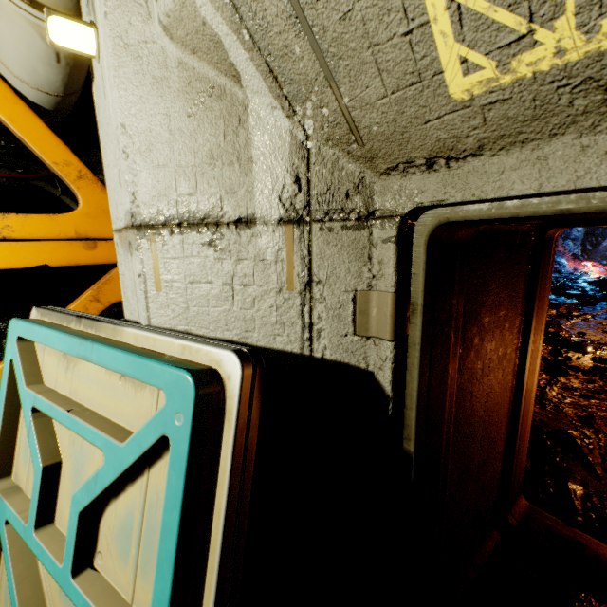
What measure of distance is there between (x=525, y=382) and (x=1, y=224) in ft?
13.0

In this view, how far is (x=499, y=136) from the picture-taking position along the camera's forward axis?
78 cm

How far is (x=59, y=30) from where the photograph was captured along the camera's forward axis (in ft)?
4.34

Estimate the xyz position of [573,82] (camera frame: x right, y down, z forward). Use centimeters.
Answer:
(55, -45, 62)

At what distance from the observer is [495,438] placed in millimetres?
2150

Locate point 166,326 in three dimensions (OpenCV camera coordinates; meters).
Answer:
(-0.66, 0.11, 1.47)

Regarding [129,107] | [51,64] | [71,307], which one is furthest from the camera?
[71,307]

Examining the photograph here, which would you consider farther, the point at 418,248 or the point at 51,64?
the point at 51,64

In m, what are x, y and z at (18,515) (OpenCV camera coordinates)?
(-1.30, 0.97, 1.38)

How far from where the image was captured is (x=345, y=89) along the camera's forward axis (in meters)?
0.92

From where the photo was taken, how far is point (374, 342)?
124 cm

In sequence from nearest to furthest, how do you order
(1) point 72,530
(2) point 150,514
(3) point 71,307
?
(2) point 150,514 → (1) point 72,530 → (3) point 71,307

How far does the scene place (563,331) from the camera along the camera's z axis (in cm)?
680

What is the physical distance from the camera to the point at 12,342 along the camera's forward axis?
1580 millimetres

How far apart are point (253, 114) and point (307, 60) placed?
1.09 ft

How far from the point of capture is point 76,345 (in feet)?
4.05

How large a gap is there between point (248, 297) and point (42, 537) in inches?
52.3

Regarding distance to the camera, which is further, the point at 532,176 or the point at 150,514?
the point at 150,514

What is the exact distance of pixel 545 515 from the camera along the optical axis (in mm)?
2498

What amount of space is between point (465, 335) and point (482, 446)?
939 mm

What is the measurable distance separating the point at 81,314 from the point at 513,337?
8.60 ft

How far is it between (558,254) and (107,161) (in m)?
20.6

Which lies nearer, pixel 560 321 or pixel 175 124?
pixel 175 124
